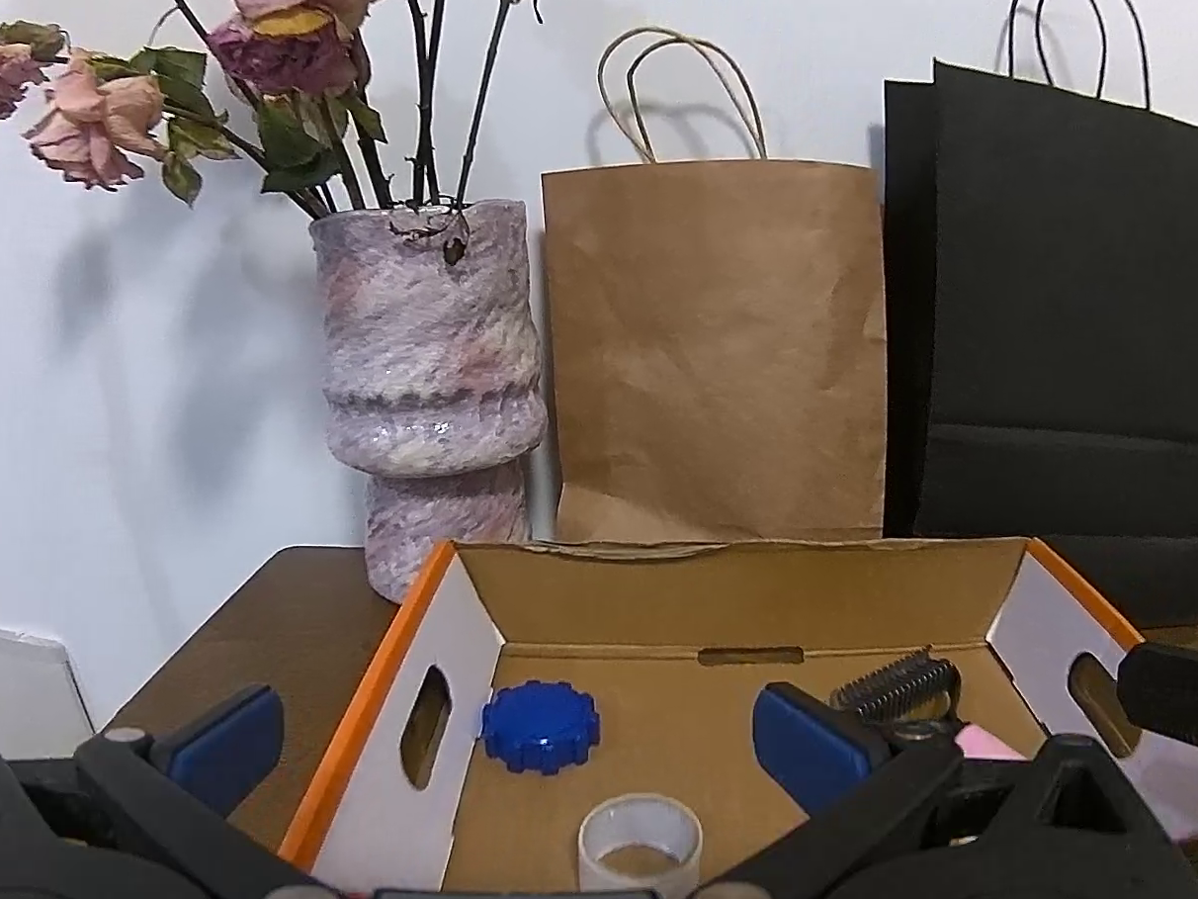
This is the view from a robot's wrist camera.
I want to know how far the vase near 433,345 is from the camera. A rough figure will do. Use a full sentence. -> The depth of the vase near 433,345 is 37 cm.
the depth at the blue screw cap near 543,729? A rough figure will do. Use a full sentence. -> The blue screw cap near 543,729 has a depth from the camera of 31 cm.
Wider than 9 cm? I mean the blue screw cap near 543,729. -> No.
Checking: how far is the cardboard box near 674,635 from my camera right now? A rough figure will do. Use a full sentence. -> The z-distance from the camera to the cardboard box near 674,635 is 38 cm.
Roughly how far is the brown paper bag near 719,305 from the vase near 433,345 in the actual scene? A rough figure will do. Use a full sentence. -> As the crow flies, the brown paper bag near 719,305 to the vase near 433,345 is 16 cm.
